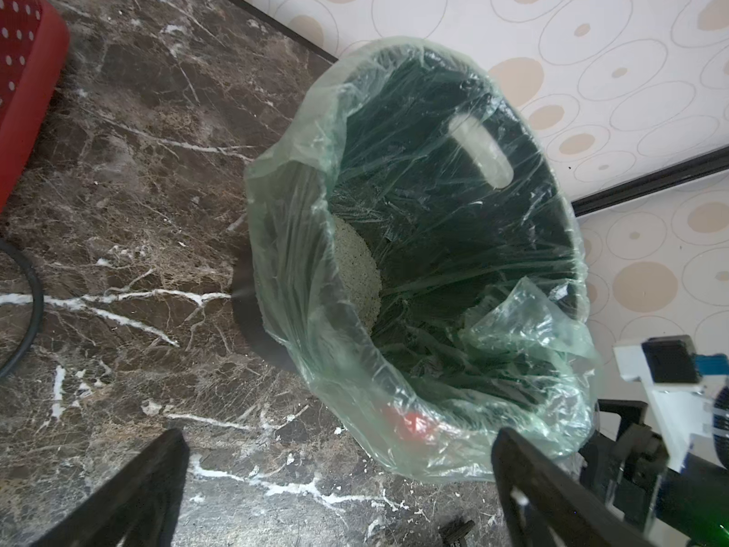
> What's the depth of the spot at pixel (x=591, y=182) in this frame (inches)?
It's about 30.7 in away.
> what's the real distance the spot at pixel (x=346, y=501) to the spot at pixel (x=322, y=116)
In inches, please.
That's roughly 15.2 in.
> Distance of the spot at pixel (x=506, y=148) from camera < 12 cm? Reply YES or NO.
NO
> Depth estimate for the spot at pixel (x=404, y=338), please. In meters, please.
Roughly 0.317 m.
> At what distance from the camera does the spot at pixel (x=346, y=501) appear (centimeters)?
It's about 35.6 cm away.
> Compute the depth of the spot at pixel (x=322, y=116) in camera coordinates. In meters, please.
Maybe 0.125 m.
